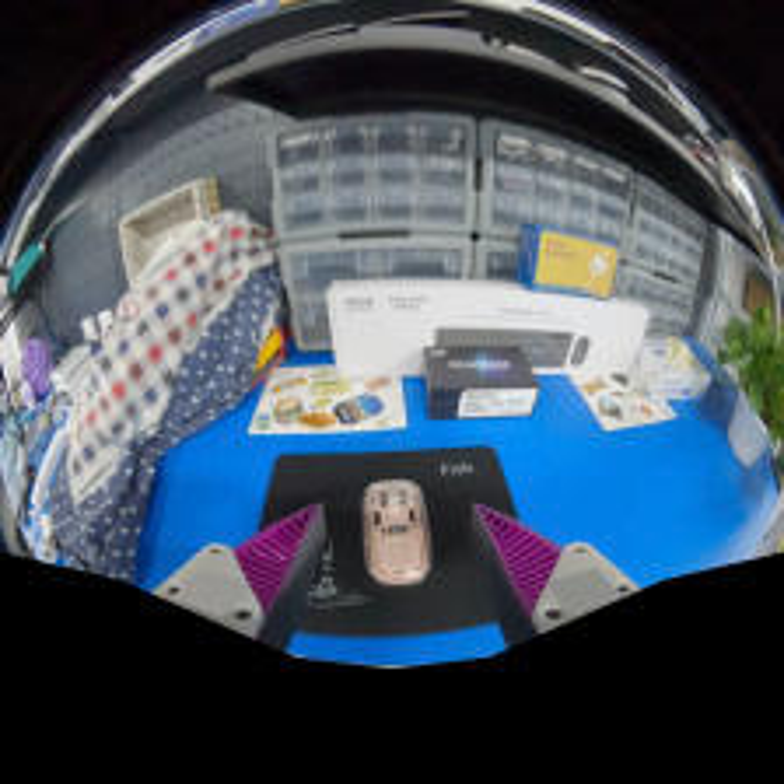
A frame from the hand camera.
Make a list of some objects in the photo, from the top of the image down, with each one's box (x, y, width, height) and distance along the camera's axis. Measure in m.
1. clear plastic drawer cabinet: [266, 116, 210, 126], 0.339 m
2. clear plastic drawer cabinet: [480, 119, 154, 126], 0.324 m
3. yellow and blue box: [518, 224, 102, 74], 0.344 m
4. clear plastic drawer cabinet: [280, 234, 192, 116], 0.423 m
5. clear plastic drawer cabinet: [472, 238, 46, 46], 0.410 m
6. white keyboard box: [329, 280, 322, 98], 0.415 m
7. black box: [424, 346, 115, 74], 0.370 m
8. sticker sheet: [248, 364, 158, 70], 0.436 m
9. sticker sheet: [570, 374, 106, 56], 0.402 m
10. black mouse pad: [262, 448, 256, 189], 0.216 m
11. pink toy car: [364, 480, 66, 104], 0.259 m

